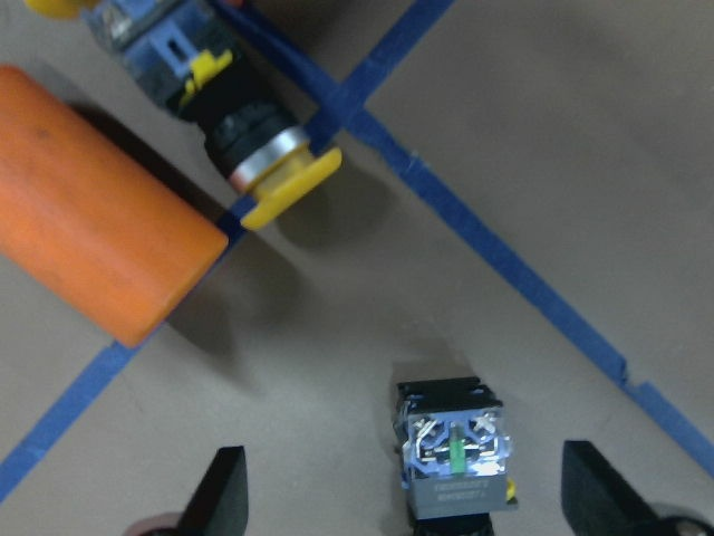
1. How far from the camera would you say the surface at (452, 389) is (m)?
0.190
2. How far back from the surface at (260, 126) is the surface at (169, 120) along the optical axis (m)?
0.027
3. Distance of the surface at (388, 421) from camera < 0.1 m? Return a boolean.
False
4. How far off is the surface at (220, 312) from whoever took this picture (m)?
0.188
5. What depth does the camera see the surface at (256, 66) at (m)?
0.177
